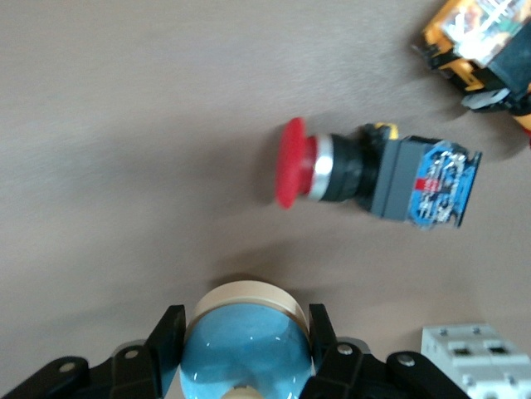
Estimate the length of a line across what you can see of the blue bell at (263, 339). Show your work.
Actual size ≈ 5.2 cm
Edges: (184, 339), (309, 339)
Size in the image = 309 − 184 = 125 px
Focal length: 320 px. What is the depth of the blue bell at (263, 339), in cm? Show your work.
Depth = focal length × actual size / size in the image = 320 × 5.2 / 125 = 13.3 cm
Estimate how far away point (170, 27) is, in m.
0.139
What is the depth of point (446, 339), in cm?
16.5
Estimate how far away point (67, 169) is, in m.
0.156
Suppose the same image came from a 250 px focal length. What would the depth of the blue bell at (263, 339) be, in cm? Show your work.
Depth = focal length × actual size / size in the image = 250 × 5.2 / 125 = 10.4 cm
